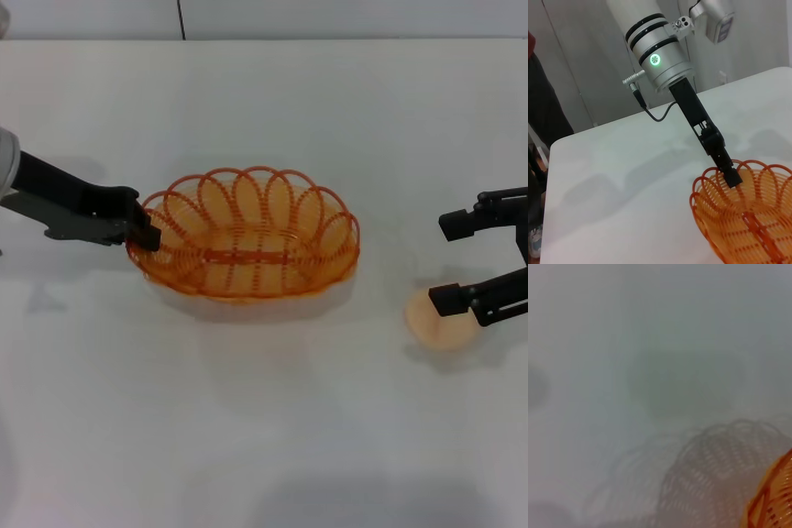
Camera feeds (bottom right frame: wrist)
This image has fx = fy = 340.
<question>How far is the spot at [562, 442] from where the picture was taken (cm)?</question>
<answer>19.9 cm</answer>
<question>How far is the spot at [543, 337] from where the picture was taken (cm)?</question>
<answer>21.1 cm</answer>
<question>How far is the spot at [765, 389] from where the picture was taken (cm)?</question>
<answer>31.6 cm</answer>
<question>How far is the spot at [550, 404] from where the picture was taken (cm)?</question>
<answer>20.1 cm</answer>
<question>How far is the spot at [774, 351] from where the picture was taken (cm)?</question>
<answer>33.9 cm</answer>
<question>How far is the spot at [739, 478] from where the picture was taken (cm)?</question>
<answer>26.8 cm</answer>
